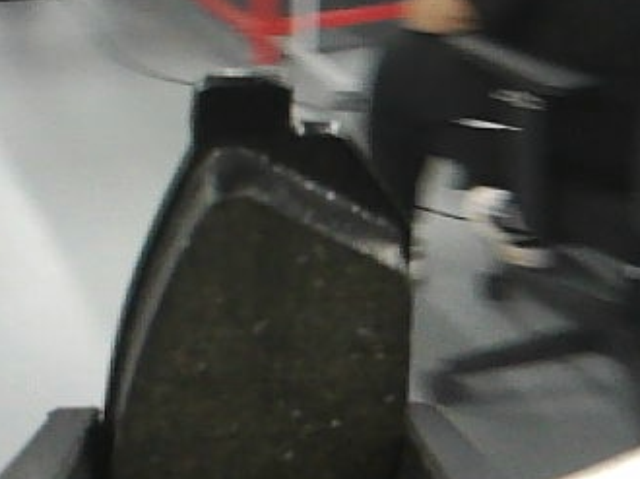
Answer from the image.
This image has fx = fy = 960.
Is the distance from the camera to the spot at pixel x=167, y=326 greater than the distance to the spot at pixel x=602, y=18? no
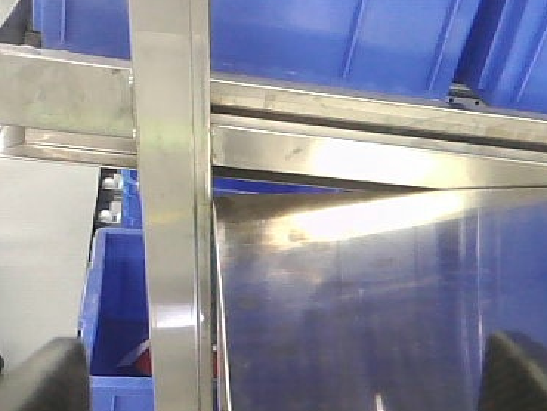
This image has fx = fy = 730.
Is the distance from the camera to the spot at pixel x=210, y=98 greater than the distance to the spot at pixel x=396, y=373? yes
